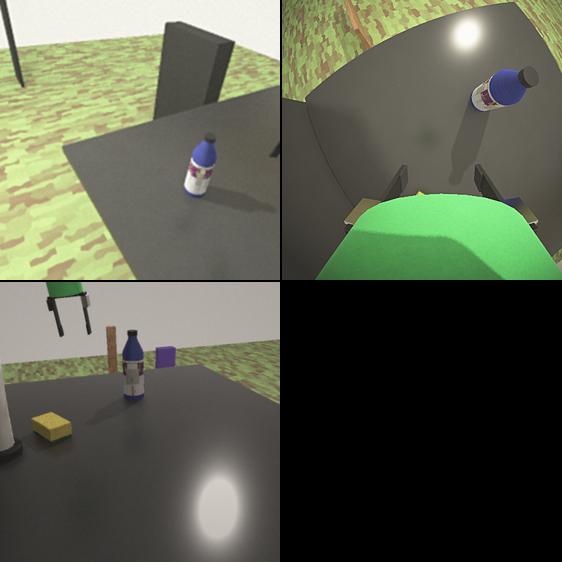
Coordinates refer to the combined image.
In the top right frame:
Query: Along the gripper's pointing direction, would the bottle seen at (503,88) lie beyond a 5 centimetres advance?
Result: yep
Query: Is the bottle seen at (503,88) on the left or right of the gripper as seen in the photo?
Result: My answer: right.
